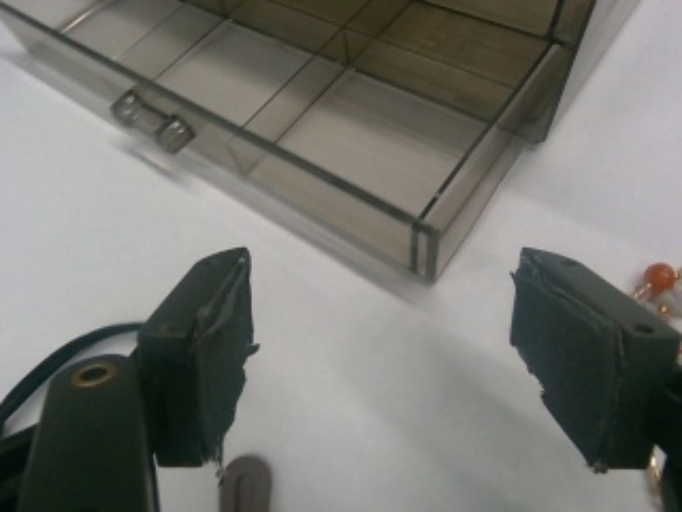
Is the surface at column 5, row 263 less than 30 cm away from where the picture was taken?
Yes
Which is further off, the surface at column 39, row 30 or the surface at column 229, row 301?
The surface at column 39, row 30
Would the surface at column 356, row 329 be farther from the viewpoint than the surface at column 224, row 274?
Yes
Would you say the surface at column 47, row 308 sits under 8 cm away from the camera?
No
